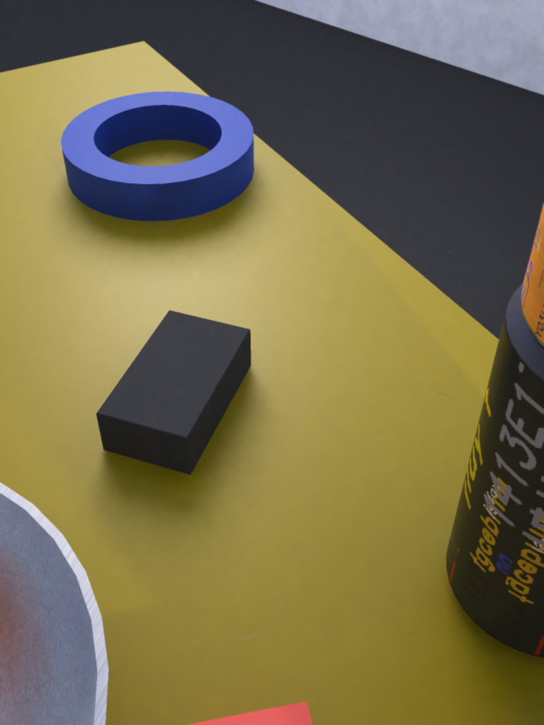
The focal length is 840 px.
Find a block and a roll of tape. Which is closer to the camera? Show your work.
Block: pixel (176, 391), depth ≈ 34.5 cm
Roll of tape: pixel (163, 183), depth ≈ 46.1 cm
Compare the depths: 34.5 < 46.1
Answer: block
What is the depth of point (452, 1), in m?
2.573
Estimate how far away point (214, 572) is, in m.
0.309
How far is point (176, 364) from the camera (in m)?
0.357
